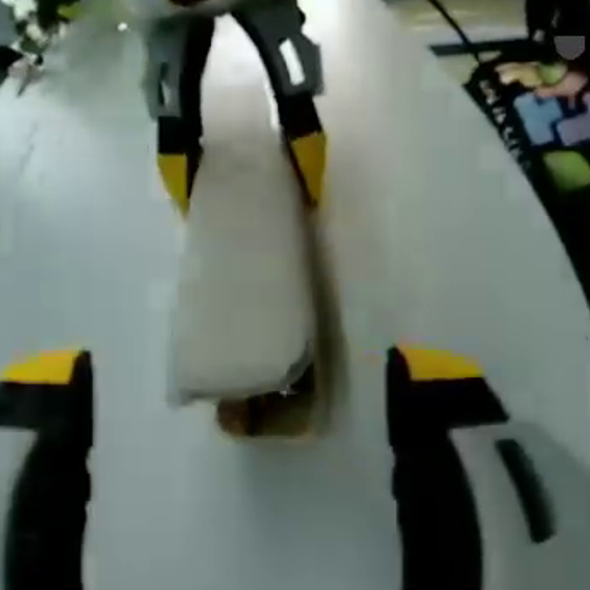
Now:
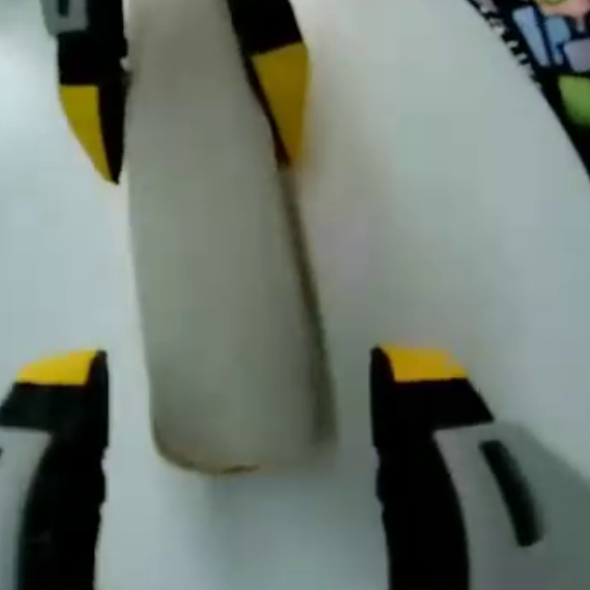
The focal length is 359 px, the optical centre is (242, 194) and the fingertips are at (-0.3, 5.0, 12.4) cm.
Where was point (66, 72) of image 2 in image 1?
[162, 144]
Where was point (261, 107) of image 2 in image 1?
[295, 174]
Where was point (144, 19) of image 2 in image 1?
[212, 105]
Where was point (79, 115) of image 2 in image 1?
[173, 178]
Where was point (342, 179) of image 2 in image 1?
[355, 223]
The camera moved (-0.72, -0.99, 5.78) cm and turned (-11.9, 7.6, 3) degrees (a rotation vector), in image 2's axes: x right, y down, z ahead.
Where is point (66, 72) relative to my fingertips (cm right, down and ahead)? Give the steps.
Match in image 1: (162, 144)
Lens distortion: too large to triangulate
Estimated depth ≈ 13.2 cm
Right of the camera ≈ -7.4 cm
Down from the camera ≈ -5.1 cm
Offset = (right, down, depth) - fingertips = (-7.4, -5.1, 13.2) - (-0.3, 5.0, 12.4) = (-7.1, -10.1, 0.8) cm
Between the fingers? no
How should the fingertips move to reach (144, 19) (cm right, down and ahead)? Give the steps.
Match in image 1: (212, 105)
Lens distortion: too large to triangulate
Estimated depth ≈ 15.4 cm
Right of the camera ≈ -4.7 cm
Down from the camera ≈ -8.4 cm
Offset = (right, down, depth) - fingertips = (-4.7, -8.4, 15.4) - (-0.3, 5.0, 12.4) = (-4.4, -13.4, 3.0) cm
Between the fingers? no
